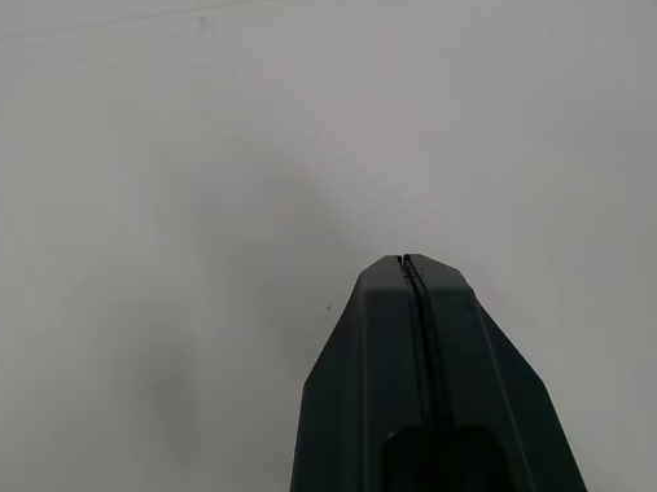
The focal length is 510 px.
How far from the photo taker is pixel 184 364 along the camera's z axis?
140 mm

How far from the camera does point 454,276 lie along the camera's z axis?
0.078m

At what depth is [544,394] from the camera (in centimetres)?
6.3

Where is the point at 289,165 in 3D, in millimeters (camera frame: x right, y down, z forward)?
(-14, -30, 187)

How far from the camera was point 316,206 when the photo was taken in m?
0.175

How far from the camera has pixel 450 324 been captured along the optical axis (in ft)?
0.222

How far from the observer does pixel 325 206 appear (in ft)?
0.573

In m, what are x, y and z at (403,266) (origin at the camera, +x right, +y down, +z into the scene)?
(0.013, 0.003, 0.086)

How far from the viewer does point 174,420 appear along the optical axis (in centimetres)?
13.1

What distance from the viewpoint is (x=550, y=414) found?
0.199ft

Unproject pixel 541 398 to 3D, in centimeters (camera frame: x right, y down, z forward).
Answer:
(2.6, 1.9, 6.2)

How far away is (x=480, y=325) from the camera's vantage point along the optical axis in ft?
0.222
